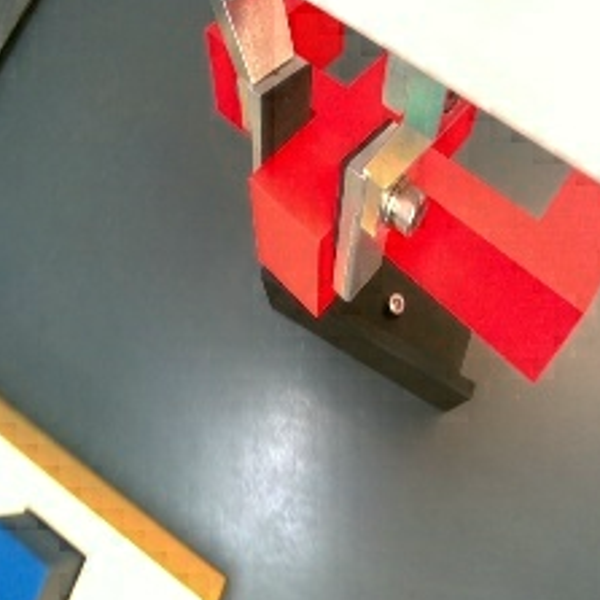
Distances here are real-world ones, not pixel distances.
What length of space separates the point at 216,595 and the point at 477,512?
15.5 centimetres

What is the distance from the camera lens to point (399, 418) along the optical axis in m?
0.26

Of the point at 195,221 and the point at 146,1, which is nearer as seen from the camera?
the point at 195,221

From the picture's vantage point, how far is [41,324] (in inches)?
11.34

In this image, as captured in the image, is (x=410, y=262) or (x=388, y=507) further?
(x=388, y=507)

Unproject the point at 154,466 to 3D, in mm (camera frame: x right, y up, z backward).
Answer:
(-92, -80, -262)

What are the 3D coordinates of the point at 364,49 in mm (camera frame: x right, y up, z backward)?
(48, 141, -322)

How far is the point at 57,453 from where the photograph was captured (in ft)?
0.81

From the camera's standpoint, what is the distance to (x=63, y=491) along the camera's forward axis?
0.21m

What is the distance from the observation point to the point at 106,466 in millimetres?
263

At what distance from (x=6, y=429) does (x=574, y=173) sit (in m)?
0.29

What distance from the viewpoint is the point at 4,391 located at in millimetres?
279

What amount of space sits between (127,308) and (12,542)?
0.13 m

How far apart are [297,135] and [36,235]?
0.24 metres

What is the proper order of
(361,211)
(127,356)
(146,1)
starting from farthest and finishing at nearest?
(146,1), (127,356), (361,211)

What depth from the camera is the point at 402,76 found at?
0.11 metres

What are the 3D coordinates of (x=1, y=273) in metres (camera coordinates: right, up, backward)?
(-0.218, 0.015, -0.299)

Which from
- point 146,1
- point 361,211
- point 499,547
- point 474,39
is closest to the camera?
point 474,39

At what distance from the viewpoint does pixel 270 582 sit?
24.3 centimetres

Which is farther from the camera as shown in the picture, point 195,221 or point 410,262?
point 195,221

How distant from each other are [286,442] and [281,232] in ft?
0.46

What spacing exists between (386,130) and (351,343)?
13.3 cm

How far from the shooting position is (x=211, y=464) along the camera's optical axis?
260 mm
